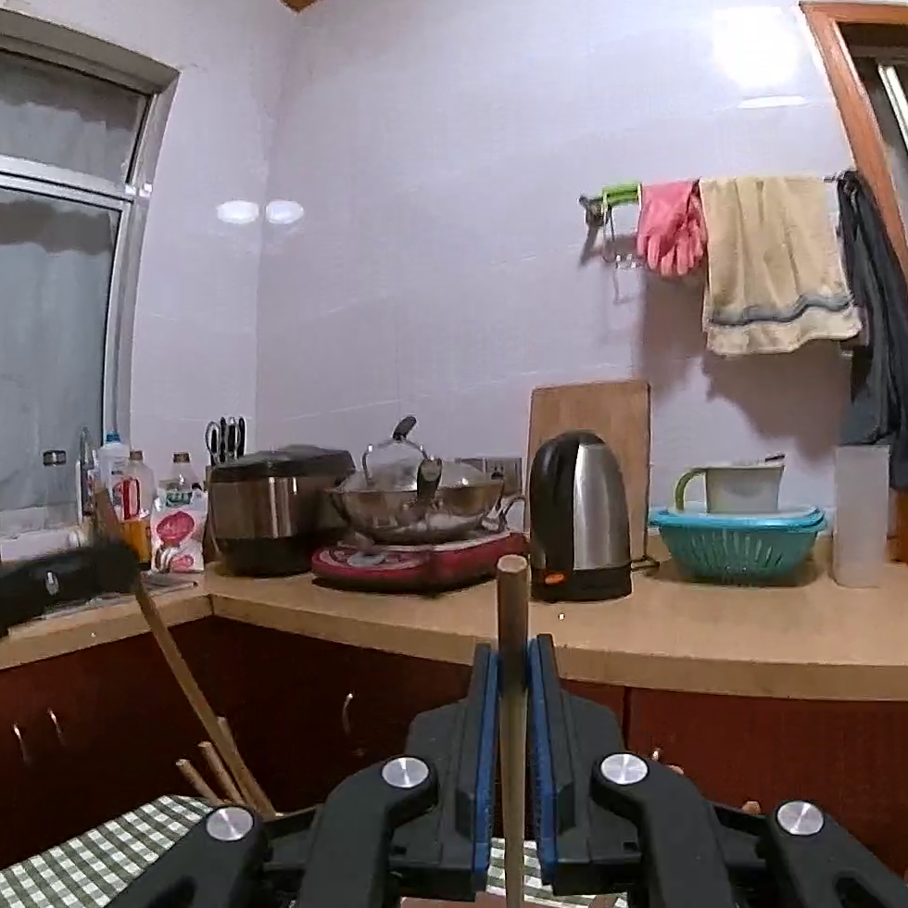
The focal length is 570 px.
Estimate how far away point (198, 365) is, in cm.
144.0
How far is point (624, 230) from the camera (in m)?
1.085
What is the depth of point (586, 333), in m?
1.153
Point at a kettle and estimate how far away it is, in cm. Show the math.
Pixel: (575, 485)
Endpoints: (530, 517), (628, 514)
Size in pixels = sqrt((628 - 530)**2 + (517 - 514)**2) = 98 px
Physical size ~ 14.2 cm
Distance from the camera = focal length * physical size / size in pixels = 570 * 14.2 / 98 = 82.6 cm
